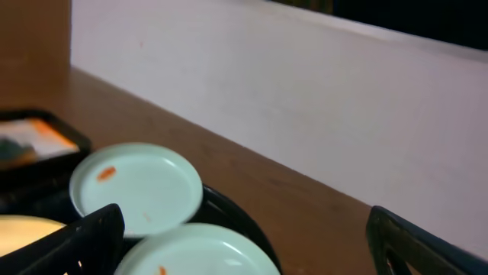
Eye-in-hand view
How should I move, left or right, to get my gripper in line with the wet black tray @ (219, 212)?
left

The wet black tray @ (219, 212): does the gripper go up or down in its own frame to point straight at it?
down

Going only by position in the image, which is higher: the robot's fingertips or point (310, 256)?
the robot's fingertips

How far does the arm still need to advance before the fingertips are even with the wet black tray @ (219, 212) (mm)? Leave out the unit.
245

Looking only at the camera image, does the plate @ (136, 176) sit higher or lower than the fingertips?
higher

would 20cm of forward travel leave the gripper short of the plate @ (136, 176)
yep

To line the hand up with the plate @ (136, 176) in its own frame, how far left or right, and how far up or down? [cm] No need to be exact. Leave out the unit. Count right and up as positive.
[-17, -15]

